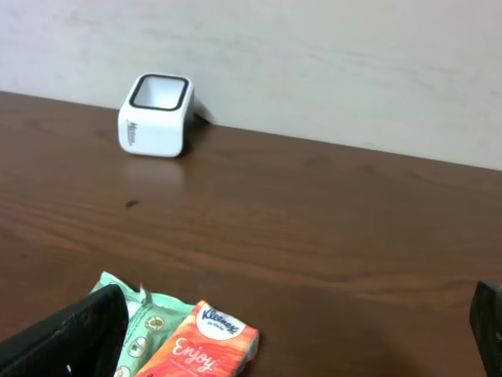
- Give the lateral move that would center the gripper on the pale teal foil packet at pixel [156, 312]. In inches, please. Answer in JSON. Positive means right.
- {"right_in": -3.8}
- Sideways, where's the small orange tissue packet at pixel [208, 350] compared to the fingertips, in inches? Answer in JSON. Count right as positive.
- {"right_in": -2.1}
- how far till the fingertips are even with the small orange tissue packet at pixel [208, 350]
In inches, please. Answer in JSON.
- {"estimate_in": 3.2}
